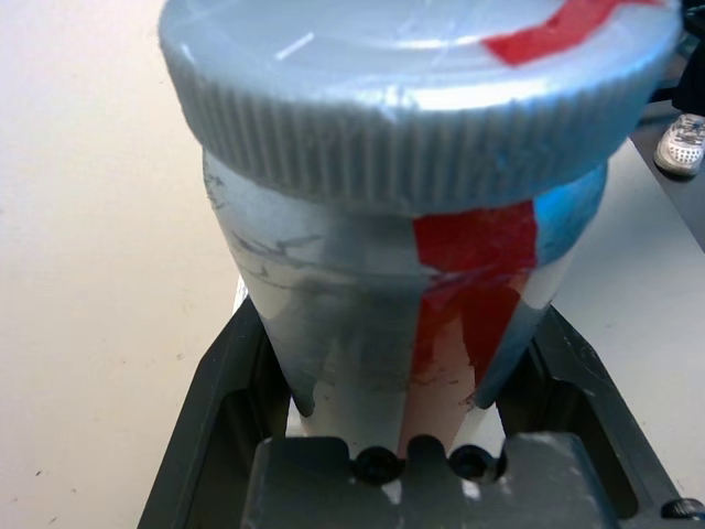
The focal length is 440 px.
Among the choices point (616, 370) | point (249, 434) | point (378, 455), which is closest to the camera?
point (378, 455)

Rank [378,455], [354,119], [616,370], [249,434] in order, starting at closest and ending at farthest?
[354,119] → [378,455] → [249,434] → [616,370]

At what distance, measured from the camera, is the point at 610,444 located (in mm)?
68

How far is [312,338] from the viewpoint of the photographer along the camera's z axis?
0.067 meters

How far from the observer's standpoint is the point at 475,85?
4.1 cm

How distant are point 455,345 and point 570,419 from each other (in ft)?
0.104

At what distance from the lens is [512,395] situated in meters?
0.090

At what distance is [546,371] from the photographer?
80 mm

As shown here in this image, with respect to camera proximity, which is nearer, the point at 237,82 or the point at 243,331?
the point at 237,82

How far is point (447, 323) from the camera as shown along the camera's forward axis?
0.198 ft

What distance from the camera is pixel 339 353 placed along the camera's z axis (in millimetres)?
68

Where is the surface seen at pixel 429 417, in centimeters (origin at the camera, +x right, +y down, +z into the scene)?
(1.4, 2.8, 8.1)

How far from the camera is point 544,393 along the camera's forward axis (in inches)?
3.14

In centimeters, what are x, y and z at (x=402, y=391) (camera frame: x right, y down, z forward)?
(0.8, 2.1, 7.3)

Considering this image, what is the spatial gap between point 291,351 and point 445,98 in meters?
0.050

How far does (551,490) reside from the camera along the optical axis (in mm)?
56

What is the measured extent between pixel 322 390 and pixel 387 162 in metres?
0.050

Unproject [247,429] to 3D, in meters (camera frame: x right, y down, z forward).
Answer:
(-0.021, 0.032, 0.085)

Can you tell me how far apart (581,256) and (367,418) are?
191 millimetres

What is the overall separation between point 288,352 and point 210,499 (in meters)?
0.027

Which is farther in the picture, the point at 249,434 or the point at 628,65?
the point at 249,434

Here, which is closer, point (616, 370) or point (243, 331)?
point (243, 331)

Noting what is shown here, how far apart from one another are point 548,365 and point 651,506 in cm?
2.6
